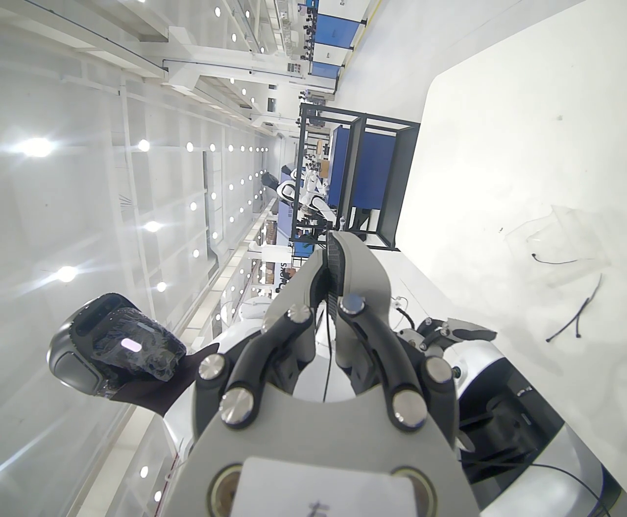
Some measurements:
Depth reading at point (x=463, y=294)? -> Point (x=463, y=294) sits about 50 cm away.
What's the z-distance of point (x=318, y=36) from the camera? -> It's about 427 cm away.
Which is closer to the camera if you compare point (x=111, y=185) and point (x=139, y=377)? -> Going with point (x=139, y=377).
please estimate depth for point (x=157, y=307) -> 369 cm or so.
